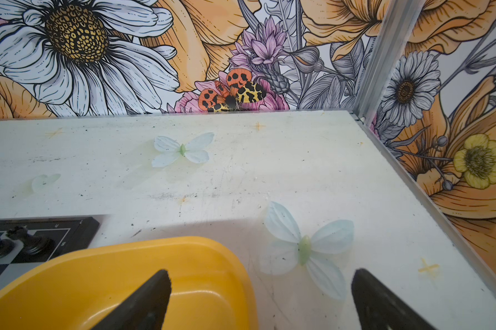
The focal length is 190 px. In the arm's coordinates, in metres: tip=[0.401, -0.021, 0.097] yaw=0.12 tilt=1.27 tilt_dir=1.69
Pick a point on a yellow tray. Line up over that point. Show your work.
Yellow tray: pixel (64, 296)
Where the gripper would land: (260, 320)
Gap right in the image ≈ -0.142 m
Gap up in the image ≈ 0.008 m
Image right, in the arm's axes = (cos(yaw), sin(yaw)) = (cos(0.12), sin(0.12)) = (0.993, 0.120)
Image up, in the arm's axes = (-sin(yaw), cos(yaw)) = (-0.120, 0.993)
Move = gap right × image right + gap up × image up = -0.142 × (0.993, 0.120) + 0.008 × (-0.120, 0.993) = (-0.142, -0.009) m
Target = tip + move = (0.401, -0.021) + (-0.142, -0.009) = (0.259, -0.030) m
Distance to move = √((-0.142)² + (-0.009)²) = 0.142 m
Already lined up (within 0.02 m)? 0.142 ≥ 0.02, so no
